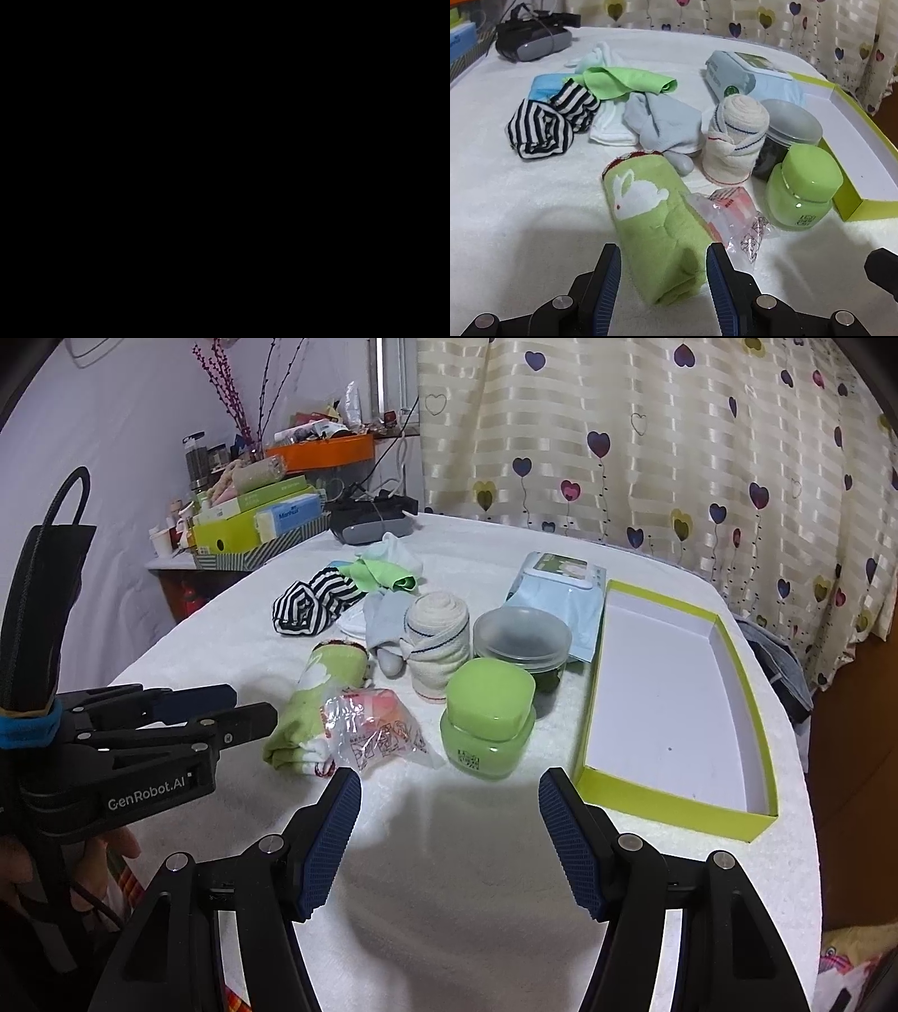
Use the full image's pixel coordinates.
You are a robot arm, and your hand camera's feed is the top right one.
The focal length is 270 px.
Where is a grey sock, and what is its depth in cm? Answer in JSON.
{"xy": [662, 125], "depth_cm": 22.3}
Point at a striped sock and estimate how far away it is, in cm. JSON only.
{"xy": [541, 128], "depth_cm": 22.1}
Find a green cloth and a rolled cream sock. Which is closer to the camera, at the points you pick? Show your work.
Green cloth: pixel (628, 80), depth ≈ 24.6 cm
Rolled cream sock: pixel (734, 137), depth ≈ 19.7 cm
Depths: 19.7 < 24.6
Answer: rolled cream sock
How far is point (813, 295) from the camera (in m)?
0.167
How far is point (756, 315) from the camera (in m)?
0.071
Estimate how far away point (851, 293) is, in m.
0.166
